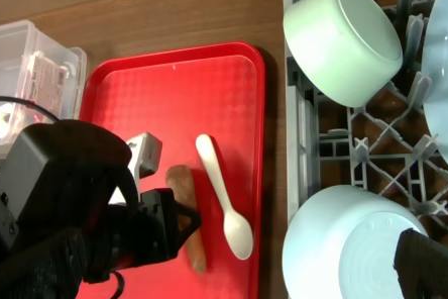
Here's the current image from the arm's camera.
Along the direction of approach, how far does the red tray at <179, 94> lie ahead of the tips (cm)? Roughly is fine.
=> 36 centimeters.
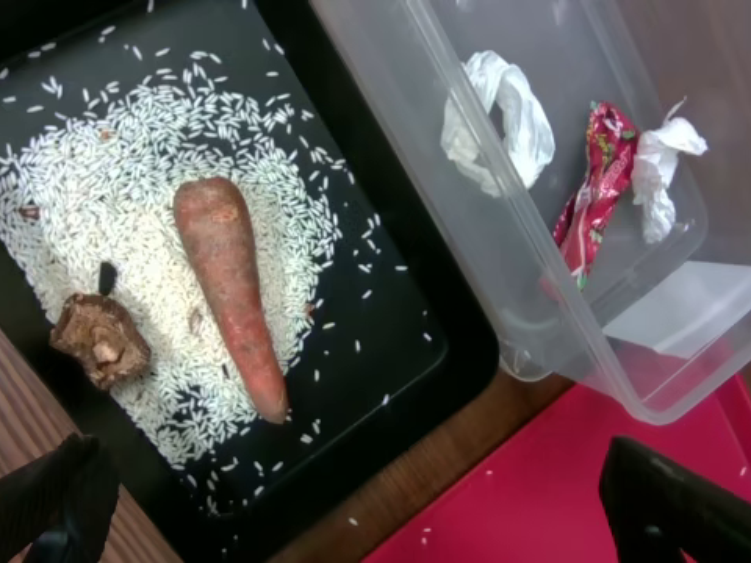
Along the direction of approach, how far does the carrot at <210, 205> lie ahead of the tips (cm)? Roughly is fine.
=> 15 centimeters.
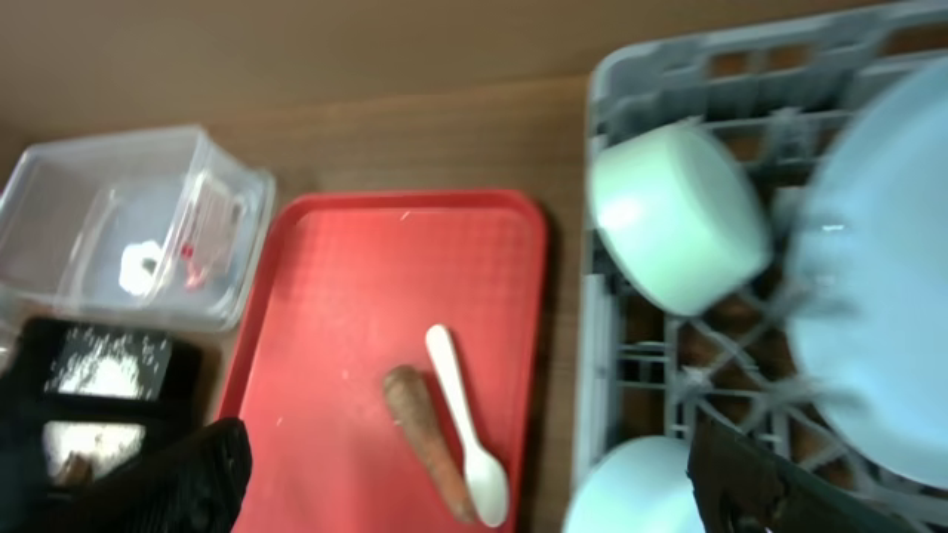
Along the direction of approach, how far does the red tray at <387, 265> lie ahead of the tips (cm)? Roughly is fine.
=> 34 centimeters.
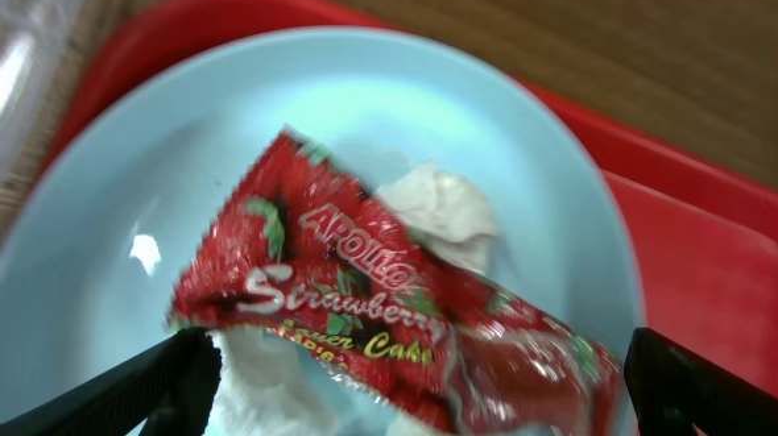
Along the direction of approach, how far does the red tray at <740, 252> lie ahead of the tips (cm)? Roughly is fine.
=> 9 centimeters.
